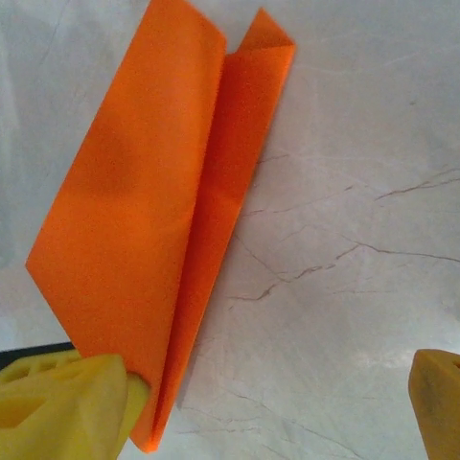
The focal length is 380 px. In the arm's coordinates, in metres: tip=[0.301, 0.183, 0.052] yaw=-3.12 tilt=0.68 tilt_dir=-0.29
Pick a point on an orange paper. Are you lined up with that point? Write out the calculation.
Orange paper: pixel (211, 98)
Going straight down, the gripper lands at: (345, 309)
Offset right in the picture ≈ -0.040 m
Offset up in the picture ≈ 0.068 m
Picture right, in the arm's axes = (cos(yaw), sin(yaw)) = (cos(-3.12), sin(-3.12)) = (-1.000, -0.022)
Picture up, in the arm's axes = (-sin(yaw), cos(yaw)) = (0.022, -1.000)
Move = offset right * picture right + offset up * picture up = -0.040 * (-1.000, -0.022) + 0.068 * (0.022, -1.000) = (0.041, -0.067) m
Goal = tip + move = (0.301, 0.183) + (0.041, -0.067) = (0.342, 0.116) m
Distance to move = sqrt(0.041^2 + (-0.067)^2) = 0.079 m
Lined up (within 0.02 m)? 0.079 >= 0.02, so no
